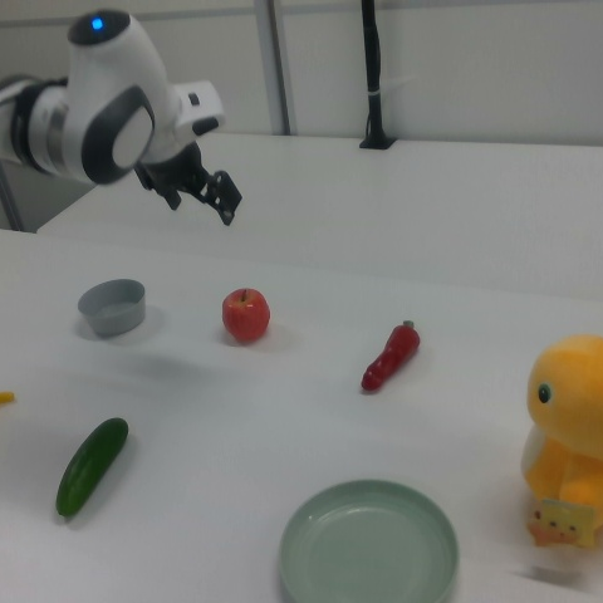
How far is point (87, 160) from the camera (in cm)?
80.4
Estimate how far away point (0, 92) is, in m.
0.85
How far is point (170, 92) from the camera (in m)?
0.90
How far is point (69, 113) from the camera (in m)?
0.80
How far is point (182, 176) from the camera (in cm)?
98.1
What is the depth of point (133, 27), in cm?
81.6
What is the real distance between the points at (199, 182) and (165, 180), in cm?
4.8
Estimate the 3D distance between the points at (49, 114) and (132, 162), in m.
0.10
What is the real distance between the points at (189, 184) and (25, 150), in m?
0.24
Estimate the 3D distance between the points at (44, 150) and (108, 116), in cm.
8.2
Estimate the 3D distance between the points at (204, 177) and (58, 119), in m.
0.24
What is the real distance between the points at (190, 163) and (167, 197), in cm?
12.9
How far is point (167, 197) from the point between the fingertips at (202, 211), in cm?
5.4
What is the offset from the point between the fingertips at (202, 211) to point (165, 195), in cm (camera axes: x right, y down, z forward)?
-5.3, -2.2, -1.4
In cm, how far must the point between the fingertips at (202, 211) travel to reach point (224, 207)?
7.1
